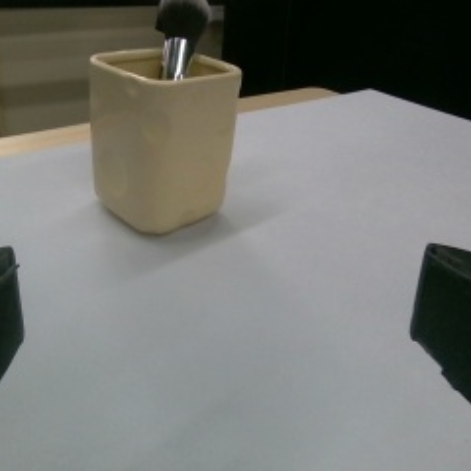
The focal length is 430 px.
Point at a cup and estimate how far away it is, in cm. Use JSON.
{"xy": [167, 138], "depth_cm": 25.5}
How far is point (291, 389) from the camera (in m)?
0.204
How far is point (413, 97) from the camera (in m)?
1.092
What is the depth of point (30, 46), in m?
1.372
